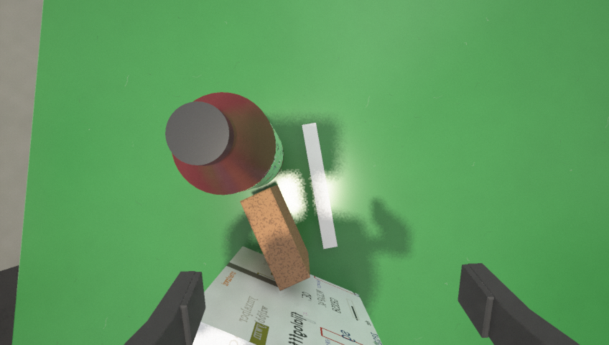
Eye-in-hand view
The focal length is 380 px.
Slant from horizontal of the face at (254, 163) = 63°
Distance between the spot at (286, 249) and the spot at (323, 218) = 0.09m
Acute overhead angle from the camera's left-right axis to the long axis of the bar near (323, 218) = 80°
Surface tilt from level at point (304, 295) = 90°
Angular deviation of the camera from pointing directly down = 1°
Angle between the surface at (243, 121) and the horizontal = 63°
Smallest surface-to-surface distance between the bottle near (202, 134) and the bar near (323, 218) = 0.02m
